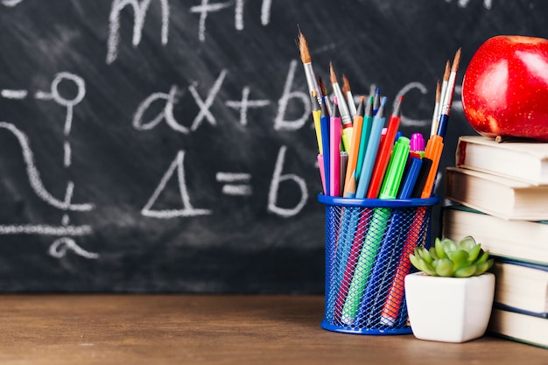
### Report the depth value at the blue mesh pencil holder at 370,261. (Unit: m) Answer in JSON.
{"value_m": 0.861}

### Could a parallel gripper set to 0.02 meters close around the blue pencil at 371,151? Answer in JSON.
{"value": true}

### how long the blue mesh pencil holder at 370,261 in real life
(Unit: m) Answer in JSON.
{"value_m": 0.098}

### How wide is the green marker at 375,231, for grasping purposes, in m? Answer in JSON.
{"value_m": 0.012}

